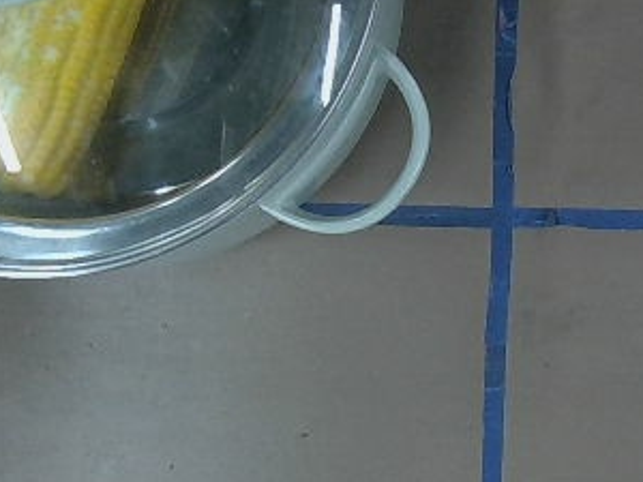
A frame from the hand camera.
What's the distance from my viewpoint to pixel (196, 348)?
48.9 cm
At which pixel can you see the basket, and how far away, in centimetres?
I'd need a view that shows the basket, and this one doesn't.
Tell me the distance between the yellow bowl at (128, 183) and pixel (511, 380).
I can't answer that: there isn't a yellow bowl in the photo.
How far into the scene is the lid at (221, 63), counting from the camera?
43.6 cm
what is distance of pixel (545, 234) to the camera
47.0 cm
